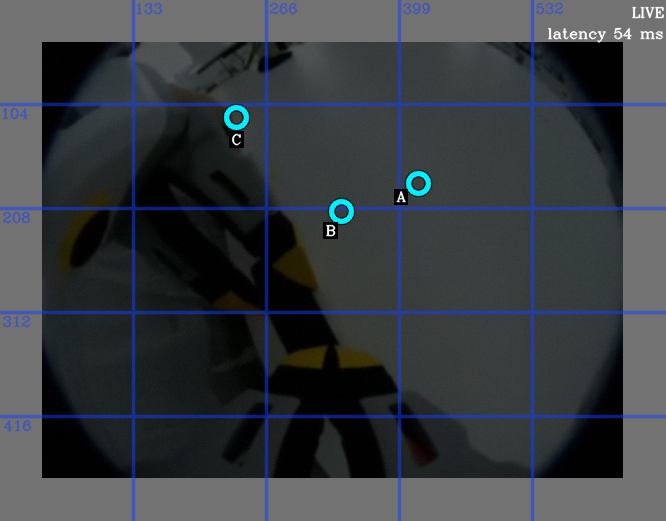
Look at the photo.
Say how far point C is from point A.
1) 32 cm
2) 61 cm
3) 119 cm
1
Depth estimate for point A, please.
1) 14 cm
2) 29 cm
1
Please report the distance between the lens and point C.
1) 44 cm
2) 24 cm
2
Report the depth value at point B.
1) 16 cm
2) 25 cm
1
